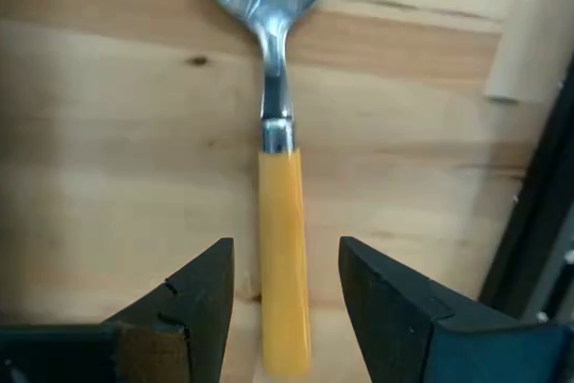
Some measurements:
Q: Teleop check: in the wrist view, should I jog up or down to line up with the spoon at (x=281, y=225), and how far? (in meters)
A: 0.003 meters up.
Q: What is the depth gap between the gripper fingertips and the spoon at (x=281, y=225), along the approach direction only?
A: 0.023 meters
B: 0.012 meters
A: B
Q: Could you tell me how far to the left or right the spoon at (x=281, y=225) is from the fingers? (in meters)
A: 0.003 meters to the left.
